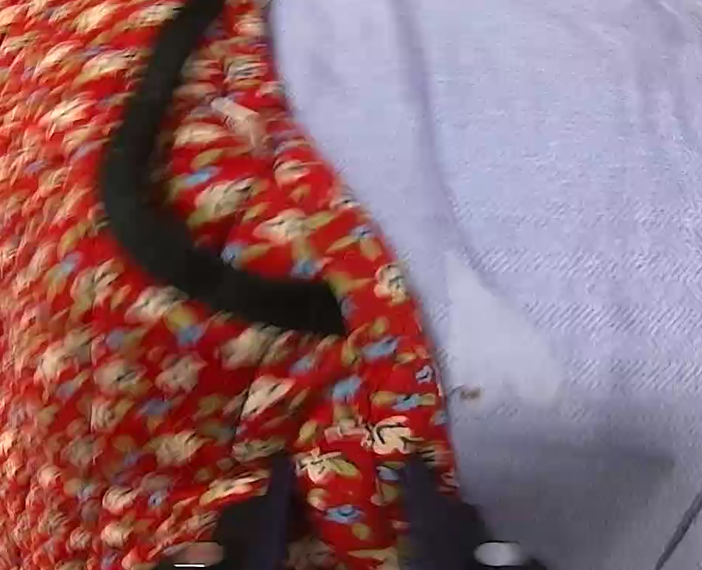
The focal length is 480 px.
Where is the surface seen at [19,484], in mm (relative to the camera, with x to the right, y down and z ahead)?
(-118, 67, 128)

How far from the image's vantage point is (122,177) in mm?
119

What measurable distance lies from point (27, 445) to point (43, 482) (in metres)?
0.013

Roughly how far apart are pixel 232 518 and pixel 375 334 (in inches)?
2.34

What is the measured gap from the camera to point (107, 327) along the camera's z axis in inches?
4.51

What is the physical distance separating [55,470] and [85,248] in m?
0.071

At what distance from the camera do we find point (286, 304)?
125 millimetres

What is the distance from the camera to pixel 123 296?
0.372 ft

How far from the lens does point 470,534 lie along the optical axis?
7.7 cm

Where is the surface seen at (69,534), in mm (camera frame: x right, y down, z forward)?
(-93, 79, 122)

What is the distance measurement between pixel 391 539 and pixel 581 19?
15.6 centimetres

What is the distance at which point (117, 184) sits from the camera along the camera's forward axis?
119mm

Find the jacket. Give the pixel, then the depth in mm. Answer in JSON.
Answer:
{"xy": [52, 272], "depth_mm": 119}

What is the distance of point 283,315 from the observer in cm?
12.4

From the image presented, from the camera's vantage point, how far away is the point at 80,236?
0.382ft
